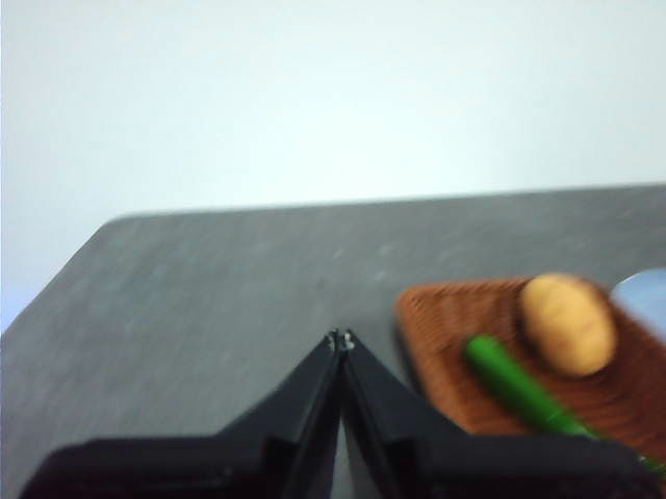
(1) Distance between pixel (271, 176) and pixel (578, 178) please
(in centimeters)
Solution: 55.5 centimeters.
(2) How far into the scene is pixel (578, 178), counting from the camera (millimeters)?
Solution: 867 millimeters.
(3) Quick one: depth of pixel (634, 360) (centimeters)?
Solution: 37.9 centimeters.
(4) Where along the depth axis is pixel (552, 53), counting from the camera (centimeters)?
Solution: 75.0 centimeters.
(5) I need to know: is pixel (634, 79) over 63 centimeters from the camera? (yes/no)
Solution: Yes.
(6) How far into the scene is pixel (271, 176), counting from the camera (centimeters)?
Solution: 78.7 centimeters.
